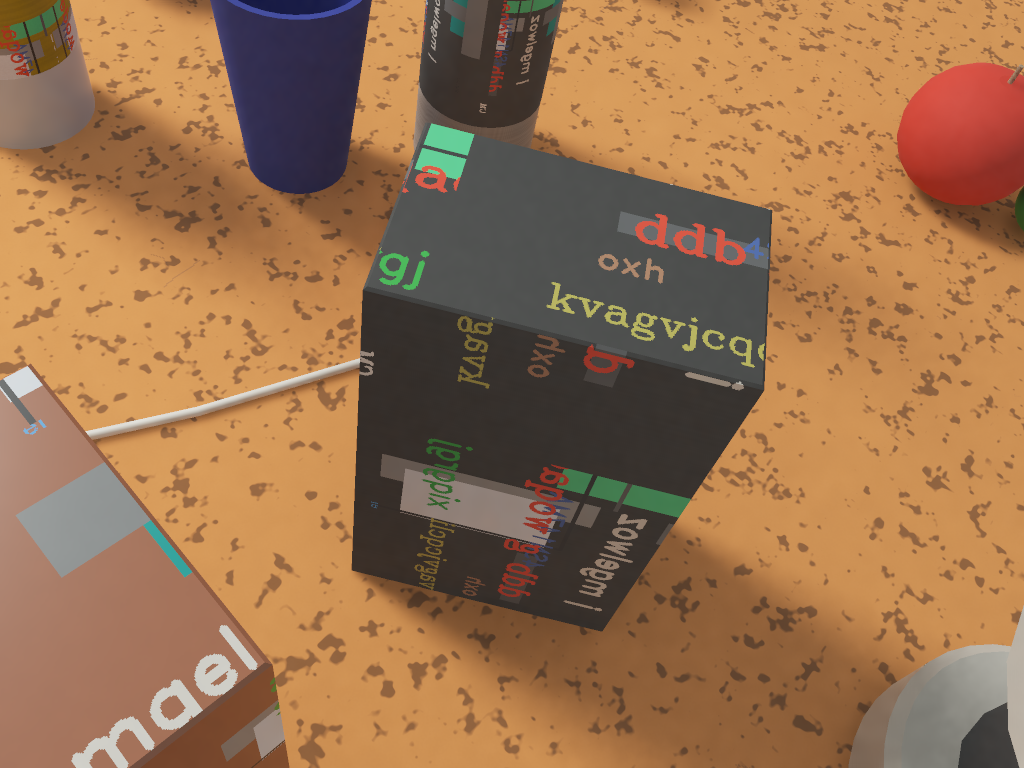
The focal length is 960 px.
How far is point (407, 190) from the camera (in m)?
0.241
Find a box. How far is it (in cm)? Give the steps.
Location: (547, 372)
Edges: (361, 339), (734, 433)
Span in the image = √((734 − 361)² + (433 − 339)²) = 385 px
Real span ≈ 9.6 cm
Distance from the camera = focal length × real span ÷ span in the image = 960 × 9.6 ÷ 385 = 23.9 cm
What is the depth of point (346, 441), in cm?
38.9
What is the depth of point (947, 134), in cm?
48.5
